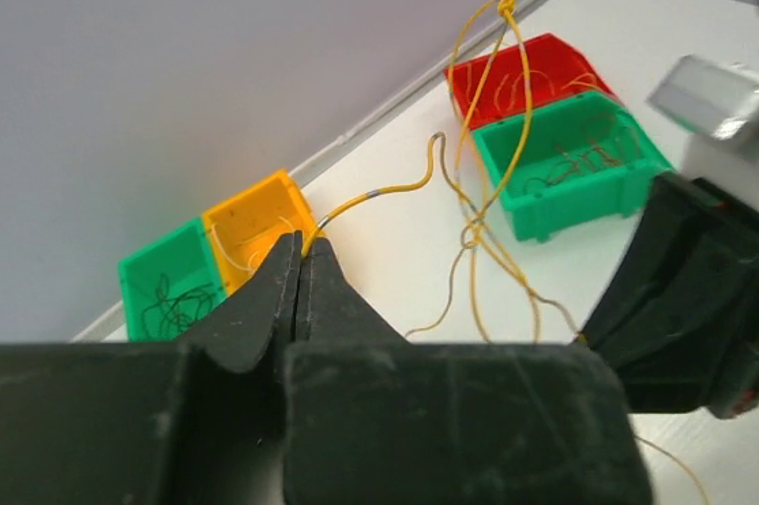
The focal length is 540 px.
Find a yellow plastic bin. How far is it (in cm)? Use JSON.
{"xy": [243, 226], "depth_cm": 69.0}
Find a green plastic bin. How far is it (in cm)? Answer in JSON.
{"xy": [169, 281], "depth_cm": 69.0}
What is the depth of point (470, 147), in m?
0.69
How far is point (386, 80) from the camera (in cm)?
79.6
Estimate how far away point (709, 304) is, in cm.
21.4
